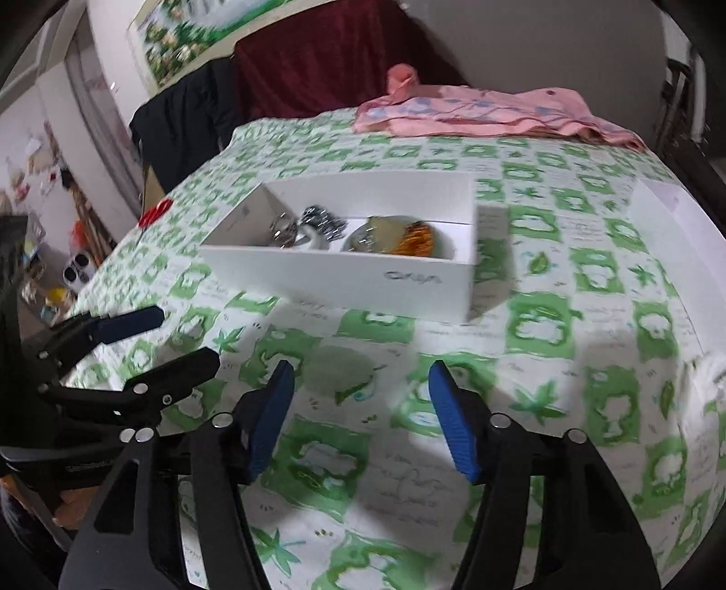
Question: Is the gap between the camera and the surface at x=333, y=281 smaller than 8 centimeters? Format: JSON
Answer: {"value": false}

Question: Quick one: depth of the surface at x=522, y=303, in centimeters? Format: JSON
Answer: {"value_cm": 14.1}

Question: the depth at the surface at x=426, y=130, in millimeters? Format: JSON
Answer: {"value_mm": 322}

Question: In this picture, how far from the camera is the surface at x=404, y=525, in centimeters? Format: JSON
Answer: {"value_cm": 8.6}

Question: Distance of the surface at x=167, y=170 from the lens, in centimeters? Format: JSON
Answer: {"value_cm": 78.4}

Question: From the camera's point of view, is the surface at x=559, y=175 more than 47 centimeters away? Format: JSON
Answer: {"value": false}

